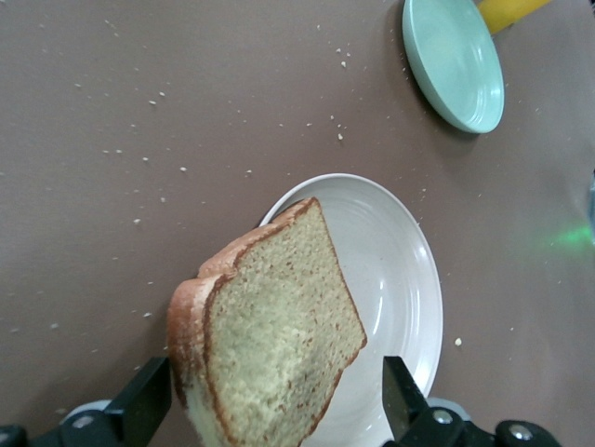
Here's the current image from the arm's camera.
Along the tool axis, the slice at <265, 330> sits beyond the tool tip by 2.2 cm.
